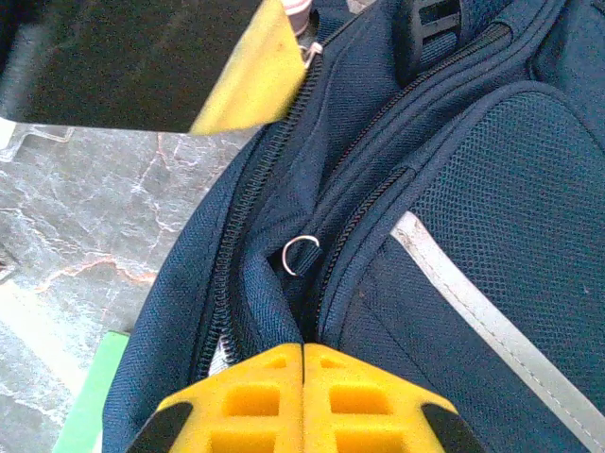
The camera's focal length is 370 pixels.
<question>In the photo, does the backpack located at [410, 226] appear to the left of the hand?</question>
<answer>No.</answer>
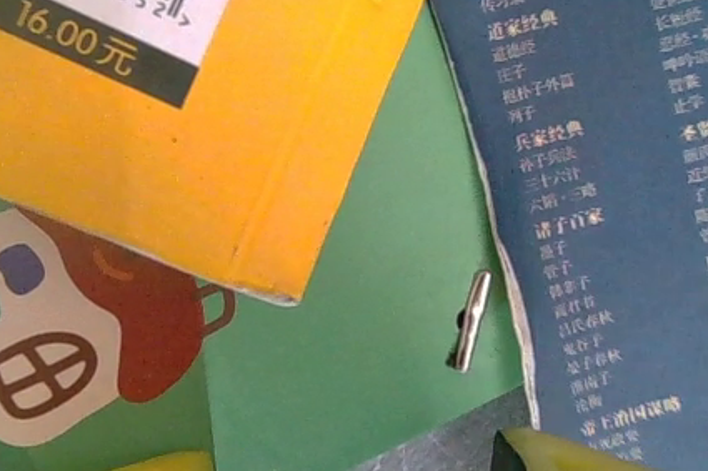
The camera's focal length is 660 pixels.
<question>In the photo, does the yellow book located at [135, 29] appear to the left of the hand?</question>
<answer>Yes.</answer>
